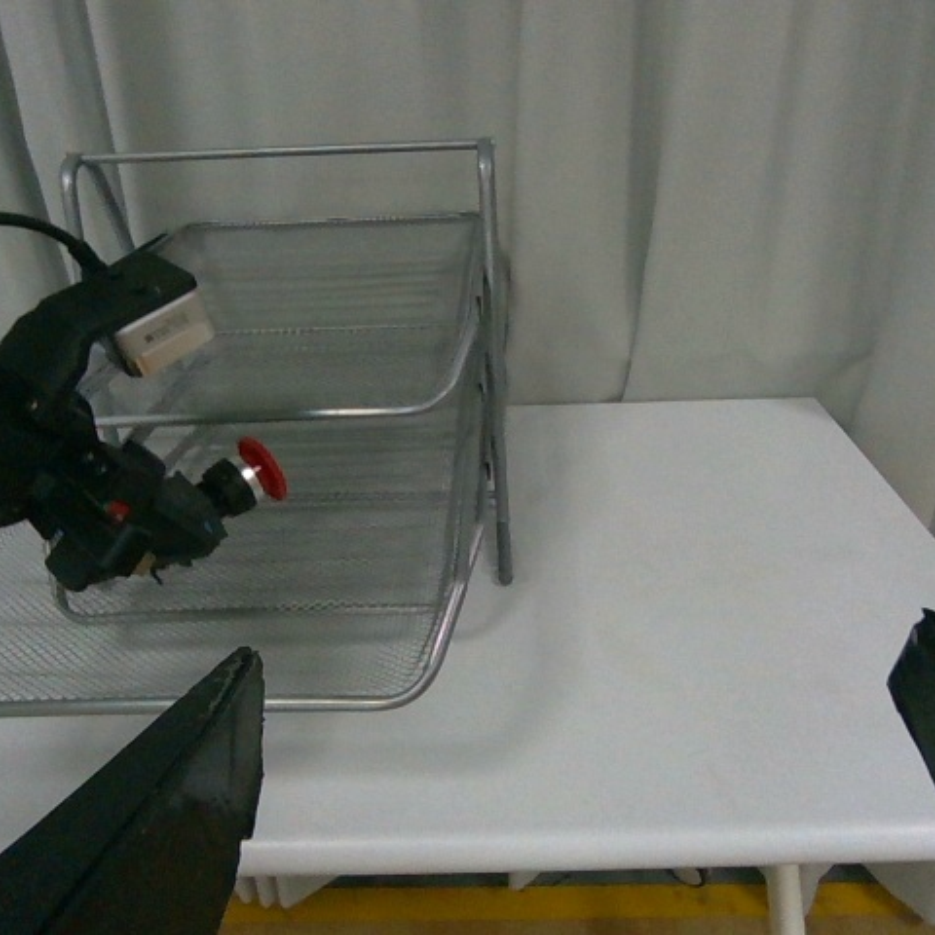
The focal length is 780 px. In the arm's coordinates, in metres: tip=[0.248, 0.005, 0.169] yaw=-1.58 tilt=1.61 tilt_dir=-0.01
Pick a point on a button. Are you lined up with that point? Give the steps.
Button: at (261, 466)
Spot straight below the gripper: below the image
Error right in the image ≈ -0.125 m
Error up in the image ≈ 0.268 m
Image right, in the arm's axes = (cos(yaw), sin(yaw)) = (cos(-1.58), sin(-1.58)) = (-0.009, -1.000)
Image up, in the arm's axes = (-sin(yaw), cos(yaw)) = (1.000, -0.009)
Move = error right * image right + error up * image up = -0.125 * (-0.009, -1.000) + 0.268 * (1.000, -0.009) = (0.269, 0.123) m
New position = tip + move = (0.248, 0.005) + (0.269, 0.123) = (0.517, 0.128) m
Distance to move = sqrt(0.269^2 + 0.123^2) = 0.296 m
Lined up (within 0.02 m)? 0.296 >= 0.02, so no
